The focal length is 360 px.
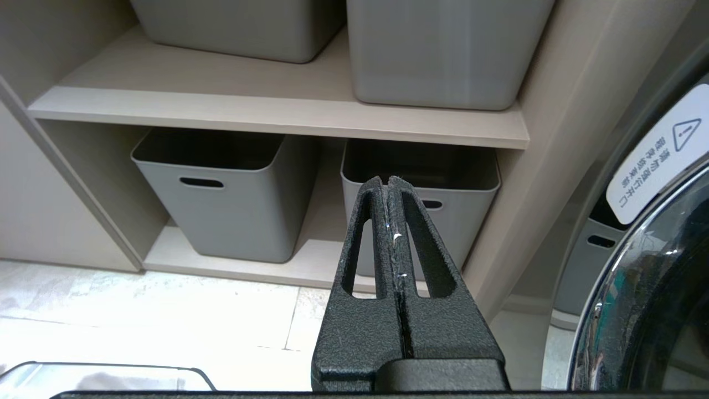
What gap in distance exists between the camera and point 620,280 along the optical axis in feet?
0.852

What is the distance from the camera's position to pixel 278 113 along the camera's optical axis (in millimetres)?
524

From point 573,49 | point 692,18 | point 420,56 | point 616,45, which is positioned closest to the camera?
point 692,18

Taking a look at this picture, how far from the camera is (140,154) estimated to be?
0.634 meters

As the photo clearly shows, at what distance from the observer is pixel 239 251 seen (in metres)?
0.806

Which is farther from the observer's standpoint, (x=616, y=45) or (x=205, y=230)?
(x=205, y=230)

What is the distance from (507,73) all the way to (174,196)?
1.961 feet

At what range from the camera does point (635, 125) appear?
0.890 ft

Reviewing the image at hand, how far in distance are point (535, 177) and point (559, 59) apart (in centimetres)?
14.3

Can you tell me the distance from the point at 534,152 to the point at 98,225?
0.784 meters

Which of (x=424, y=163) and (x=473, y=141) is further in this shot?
(x=424, y=163)

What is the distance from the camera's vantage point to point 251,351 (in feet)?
2.403

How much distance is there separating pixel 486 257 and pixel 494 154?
181mm

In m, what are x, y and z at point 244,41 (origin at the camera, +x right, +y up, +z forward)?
(-0.188, 0.269, 0.612)

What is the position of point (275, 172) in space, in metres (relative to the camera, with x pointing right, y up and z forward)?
(-0.139, 0.047, 0.624)

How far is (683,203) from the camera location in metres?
0.216

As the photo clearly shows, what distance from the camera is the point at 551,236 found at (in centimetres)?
52.7
